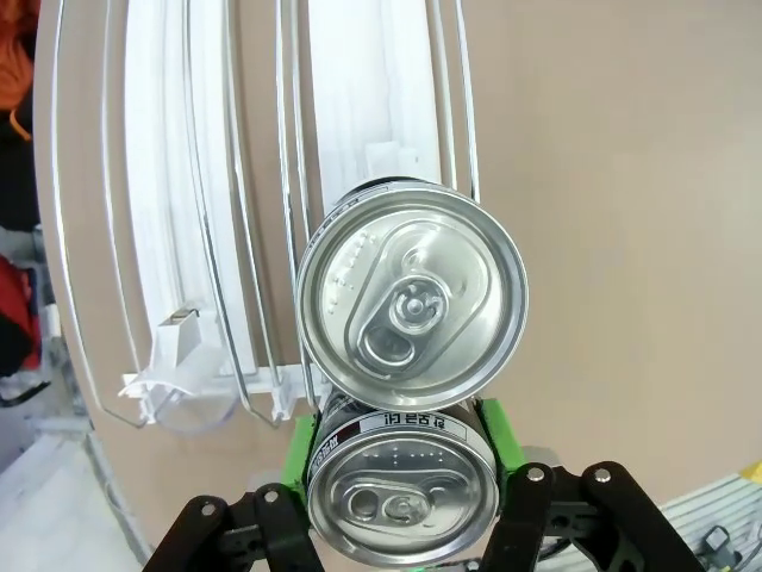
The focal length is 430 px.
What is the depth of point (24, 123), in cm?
62.0
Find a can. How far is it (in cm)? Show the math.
Pixel: (413, 294)
Endpoints: (323, 223), (497, 373)
Size in the image = √((497 − 323)² + (373 − 223)²) = 230 px
Real size ≈ 5.6 cm
Distance from the camera = focal length × real size / size in the image = 430 × 5.6 / 230 = 10.5 cm
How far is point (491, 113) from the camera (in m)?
0.227
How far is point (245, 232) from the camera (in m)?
0.233
